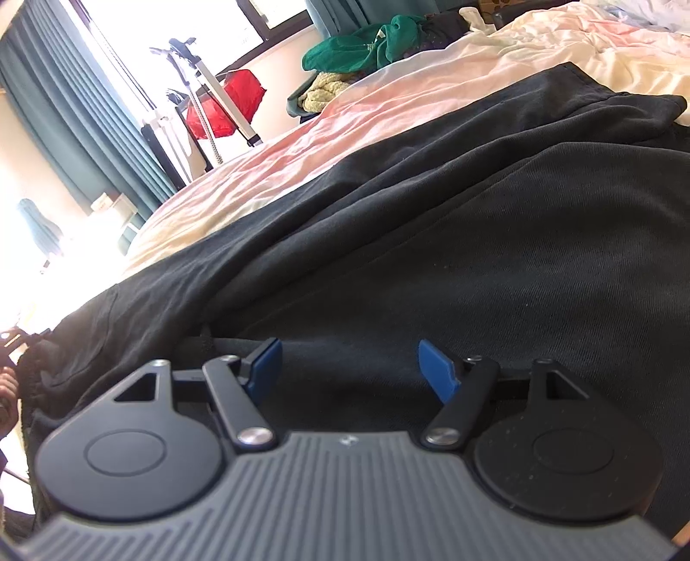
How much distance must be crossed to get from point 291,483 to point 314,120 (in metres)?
0.642

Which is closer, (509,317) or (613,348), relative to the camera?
(613,348)

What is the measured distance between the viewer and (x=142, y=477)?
38 millimetres

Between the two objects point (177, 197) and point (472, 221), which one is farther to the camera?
point (177, 197)

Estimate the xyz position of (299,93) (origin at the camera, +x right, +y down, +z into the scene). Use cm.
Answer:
(-25.7, -86.7, 141.8)

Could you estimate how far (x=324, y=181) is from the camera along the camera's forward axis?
13.24 inches

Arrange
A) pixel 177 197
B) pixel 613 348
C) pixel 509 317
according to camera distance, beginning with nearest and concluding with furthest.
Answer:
pixel 613 348
pixel 509 317
pixel 177 197

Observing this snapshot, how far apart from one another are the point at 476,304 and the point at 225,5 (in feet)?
6.865

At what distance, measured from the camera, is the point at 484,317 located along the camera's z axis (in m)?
0.165

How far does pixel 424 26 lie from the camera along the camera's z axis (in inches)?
41.87

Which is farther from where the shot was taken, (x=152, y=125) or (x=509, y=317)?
(x=152, y=125)

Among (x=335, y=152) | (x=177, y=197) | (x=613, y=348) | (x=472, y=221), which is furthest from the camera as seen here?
(x=177, y=197)

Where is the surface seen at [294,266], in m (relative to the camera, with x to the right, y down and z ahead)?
(-0.045, -0.001, 0.254)

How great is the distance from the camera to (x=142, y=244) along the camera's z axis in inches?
24.57

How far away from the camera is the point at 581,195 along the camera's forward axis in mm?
167

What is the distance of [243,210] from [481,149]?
1.244 ft

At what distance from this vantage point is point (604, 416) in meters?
0.051

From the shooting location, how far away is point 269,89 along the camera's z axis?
5.287ft

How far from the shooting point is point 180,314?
0.263 meters

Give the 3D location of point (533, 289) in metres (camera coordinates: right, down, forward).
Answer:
(0.101, 0.012, 0.158)

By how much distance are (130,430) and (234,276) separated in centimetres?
23.7

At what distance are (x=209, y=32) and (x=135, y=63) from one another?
56.8 cm

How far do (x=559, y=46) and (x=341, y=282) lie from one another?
59.0 centimetres
